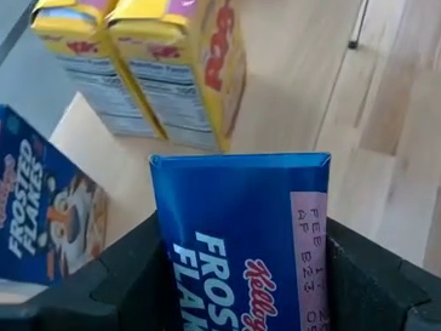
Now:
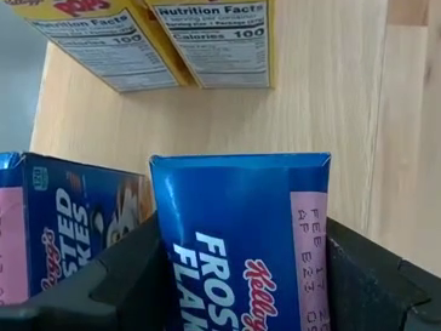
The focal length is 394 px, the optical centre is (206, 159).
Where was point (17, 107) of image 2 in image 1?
hidden
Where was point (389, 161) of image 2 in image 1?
hidden
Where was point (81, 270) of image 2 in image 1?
on the gripper
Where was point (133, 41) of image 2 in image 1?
[115, 84]
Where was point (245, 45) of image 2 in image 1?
[186, 100]
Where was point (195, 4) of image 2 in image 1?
[148, 60]
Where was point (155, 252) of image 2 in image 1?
on the gripper
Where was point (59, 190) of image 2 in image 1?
[25, 142]
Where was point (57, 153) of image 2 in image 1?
hidden
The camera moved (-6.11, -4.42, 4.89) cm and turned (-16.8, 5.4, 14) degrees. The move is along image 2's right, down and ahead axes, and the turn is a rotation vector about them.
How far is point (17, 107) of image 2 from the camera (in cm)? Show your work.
In image 1: hidden, so can't triangulate
Depth ~ 133.7 cm
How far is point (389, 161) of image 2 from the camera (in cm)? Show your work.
In image 1: hidden, so can't triangulate
Depth ~ 34.3 cm
